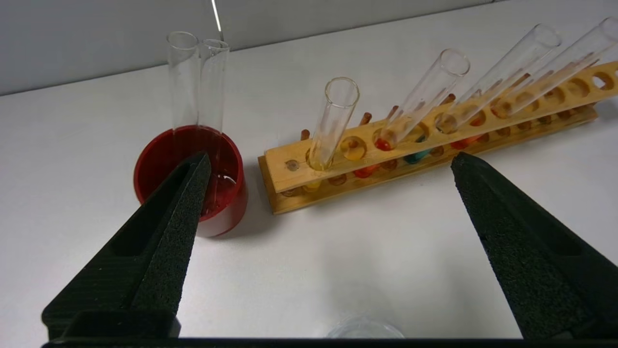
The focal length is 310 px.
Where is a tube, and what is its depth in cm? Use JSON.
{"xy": [449, 69], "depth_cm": 17.4}
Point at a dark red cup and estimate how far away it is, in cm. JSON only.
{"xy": [172, 146], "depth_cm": 26.5}
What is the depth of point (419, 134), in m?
0.275
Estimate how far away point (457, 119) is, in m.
0.267
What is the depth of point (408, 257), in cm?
31.7
